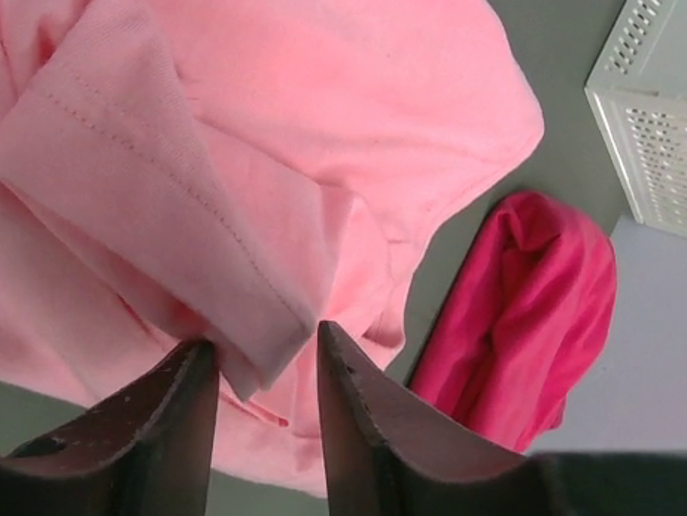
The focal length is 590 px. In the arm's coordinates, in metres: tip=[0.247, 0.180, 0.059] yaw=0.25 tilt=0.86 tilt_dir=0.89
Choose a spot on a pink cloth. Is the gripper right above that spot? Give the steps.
Pink cloth: pixel (114, 126)
Going straight down, the gripper lands at: (267, 333)
Offset right in the image ≈ -0.025 m
Offset up in the image ≈ 0.053 m
Image right, in the arm's axes = (cos(yaw), sin(yaw)) = (cos(0.25), sin(0.25)) = (0.969, 0.247)
Image up, in the arm's axes = (-sin(yaw), cos(yaw)) = (-0.247, 0.969)
Move = offset right * image right + offset up * image up = -0.025 * (0.969, 0.247) + 0.053 * (-0.247, 0.969) = (-0.037, 0.045) m
Target = tip + move = (0.247, 0.180) + (-0.037, 0.045) = (0.210, 0.225) m
Distance to move = sqrt((-0.037)^2 + 0.045^2) = 0.058 m
Lined up (within 0.02 m)? 0.058 >= 0.02, so no
